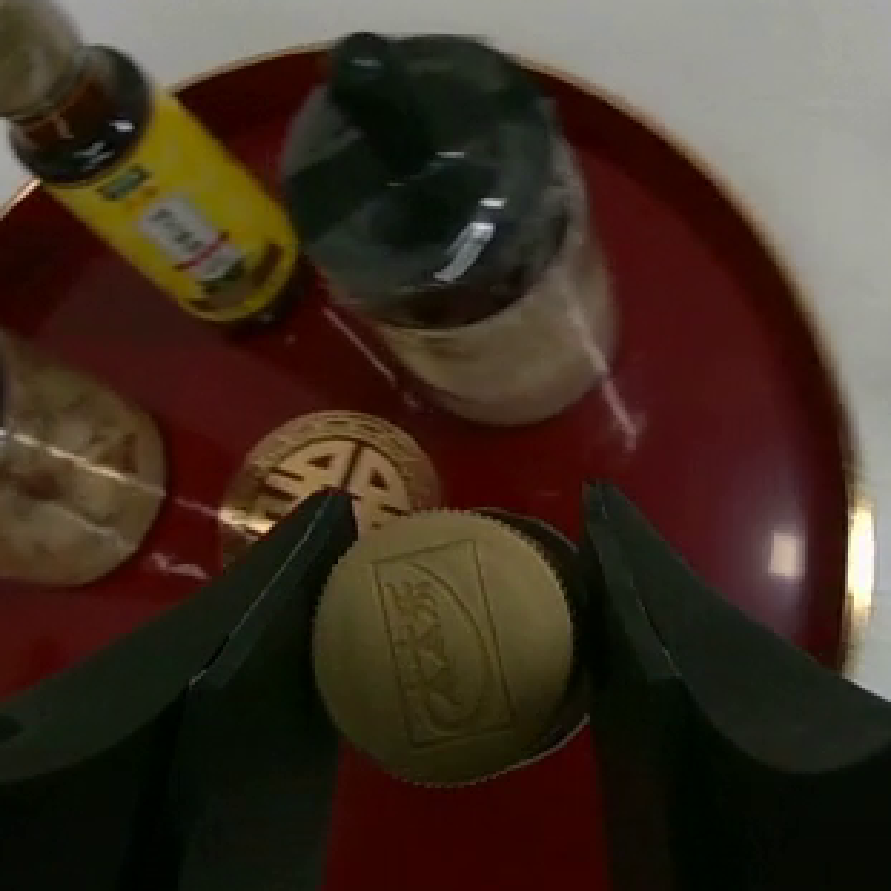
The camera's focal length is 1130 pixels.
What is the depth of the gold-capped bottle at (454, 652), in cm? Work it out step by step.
Actual size ≈ 2.7 cm
Endpoints: (454, 511), (454, 786)
Size in pixels = 786 - 511 = 275 px
Distance from the camera = focal length * actual size / size in pixels = 1130 * 2.7 / 275 = 11.1 cm
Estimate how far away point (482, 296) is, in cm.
24.1
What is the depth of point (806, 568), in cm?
30.0
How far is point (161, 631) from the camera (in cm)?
9.6
